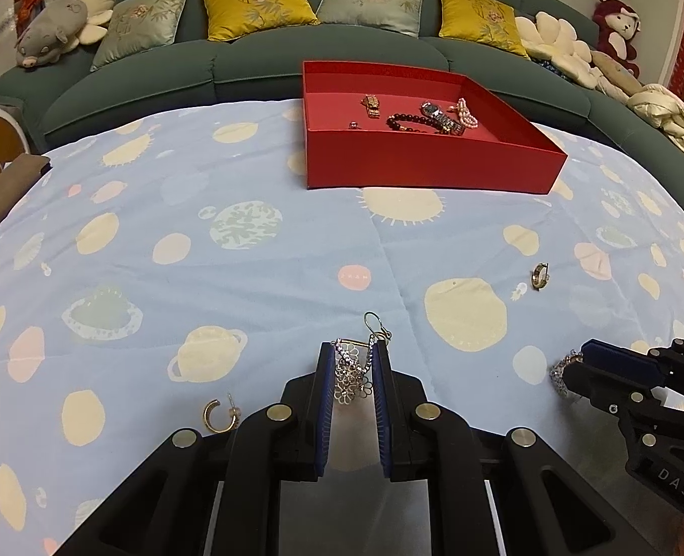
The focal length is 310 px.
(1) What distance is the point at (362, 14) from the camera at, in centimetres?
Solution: The camera is 88.1 cm from the point at (362, 14).
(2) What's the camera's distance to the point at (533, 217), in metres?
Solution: Looks like 0.230 m.
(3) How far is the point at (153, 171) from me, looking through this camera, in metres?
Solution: Estimated at 0.248 m.
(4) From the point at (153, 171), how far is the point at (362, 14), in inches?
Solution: About 44.7 in apart.
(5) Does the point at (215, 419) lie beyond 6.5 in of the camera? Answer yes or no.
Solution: no
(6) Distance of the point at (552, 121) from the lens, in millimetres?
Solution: About 864 mm.
